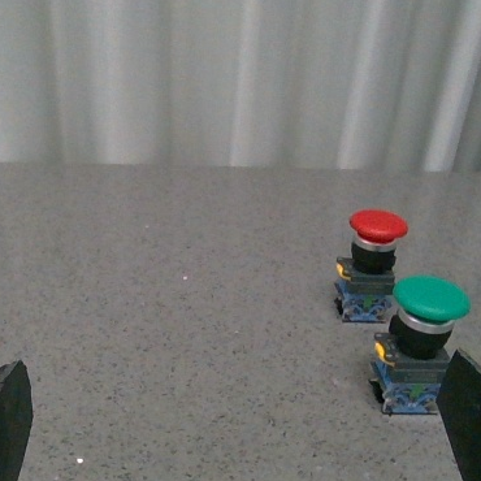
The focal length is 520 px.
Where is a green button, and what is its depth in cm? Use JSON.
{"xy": [433, 299], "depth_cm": 26.4}
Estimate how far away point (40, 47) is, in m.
0.633
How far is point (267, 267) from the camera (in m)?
0.443
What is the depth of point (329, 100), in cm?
64.9
